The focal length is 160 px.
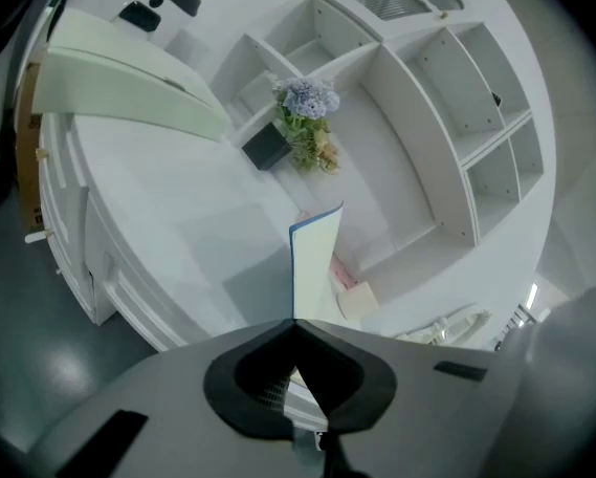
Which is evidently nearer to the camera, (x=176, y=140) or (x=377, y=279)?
(x=176, y=140)

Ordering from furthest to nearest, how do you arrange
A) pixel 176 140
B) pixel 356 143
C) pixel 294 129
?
pixel 356 143 > pixel 294 129 > pixel 176 140

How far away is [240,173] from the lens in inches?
12.53

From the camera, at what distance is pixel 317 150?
469 millimetres

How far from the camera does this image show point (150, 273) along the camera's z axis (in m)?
0.087

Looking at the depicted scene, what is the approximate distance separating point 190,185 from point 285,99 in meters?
0.287

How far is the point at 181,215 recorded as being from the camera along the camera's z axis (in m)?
0.137

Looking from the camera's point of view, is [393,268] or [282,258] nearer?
[282,258]

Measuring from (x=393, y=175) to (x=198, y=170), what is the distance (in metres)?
0.674

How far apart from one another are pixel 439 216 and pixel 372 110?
522mm

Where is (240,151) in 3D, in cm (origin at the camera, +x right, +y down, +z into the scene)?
(-16.0, -24.6, 39.8)

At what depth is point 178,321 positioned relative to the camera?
8.9 cm

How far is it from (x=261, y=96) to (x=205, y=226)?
0.629 meters

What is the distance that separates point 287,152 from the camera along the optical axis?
48.0 cm

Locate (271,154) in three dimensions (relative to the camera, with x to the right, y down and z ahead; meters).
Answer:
(-0.076, -0.247, 0.430)

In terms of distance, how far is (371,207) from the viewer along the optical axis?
2.056 feet

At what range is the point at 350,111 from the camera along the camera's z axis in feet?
1.656

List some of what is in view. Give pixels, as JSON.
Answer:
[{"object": "upright leaf", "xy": [313, 267]}]
